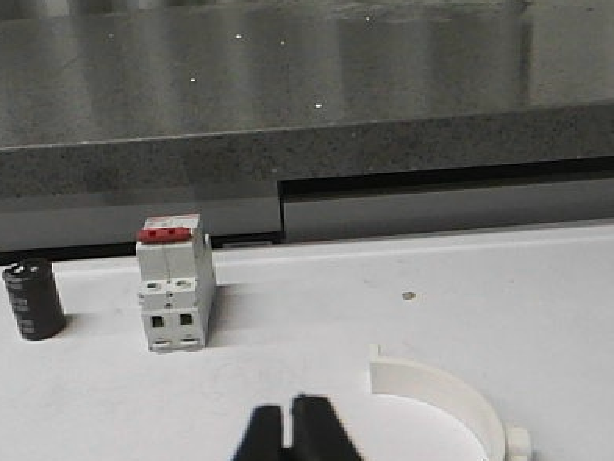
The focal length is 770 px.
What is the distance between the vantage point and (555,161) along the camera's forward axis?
0.584 meters

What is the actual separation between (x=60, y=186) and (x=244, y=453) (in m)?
0.501

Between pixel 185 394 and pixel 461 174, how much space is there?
0.912 feet

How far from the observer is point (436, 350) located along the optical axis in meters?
0.453

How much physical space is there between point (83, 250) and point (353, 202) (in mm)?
216

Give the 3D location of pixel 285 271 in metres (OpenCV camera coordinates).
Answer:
(-0.016, 0.030, 0.558)

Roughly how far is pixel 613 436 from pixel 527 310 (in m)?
0.119

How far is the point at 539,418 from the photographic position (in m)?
0.394

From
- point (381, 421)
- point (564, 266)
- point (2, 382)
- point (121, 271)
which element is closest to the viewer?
point (381, 421)

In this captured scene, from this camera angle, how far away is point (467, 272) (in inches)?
21.00

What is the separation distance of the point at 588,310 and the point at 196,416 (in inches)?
9.74

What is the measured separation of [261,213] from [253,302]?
3.65 inches

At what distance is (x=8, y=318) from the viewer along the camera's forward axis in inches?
20.84

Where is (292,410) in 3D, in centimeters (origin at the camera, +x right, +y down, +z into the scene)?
(-0.2, 2.6, 11.1)

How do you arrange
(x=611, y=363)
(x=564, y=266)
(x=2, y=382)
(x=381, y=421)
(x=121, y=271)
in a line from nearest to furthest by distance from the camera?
1. (x=381, y=421)
2. (x=611, y=363)
3. (x=2, y=382)
4. (x=564, y=266)
5. (x=121, y=271)

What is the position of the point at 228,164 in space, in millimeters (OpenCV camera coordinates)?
(-56, -47, 554)

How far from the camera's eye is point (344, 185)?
1.950ft

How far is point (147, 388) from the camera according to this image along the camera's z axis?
441 millimetres

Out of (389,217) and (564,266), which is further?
(389,217)

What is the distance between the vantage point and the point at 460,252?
1.845ft

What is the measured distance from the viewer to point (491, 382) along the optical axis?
424 mm

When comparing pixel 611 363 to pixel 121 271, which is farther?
pixel 121 271
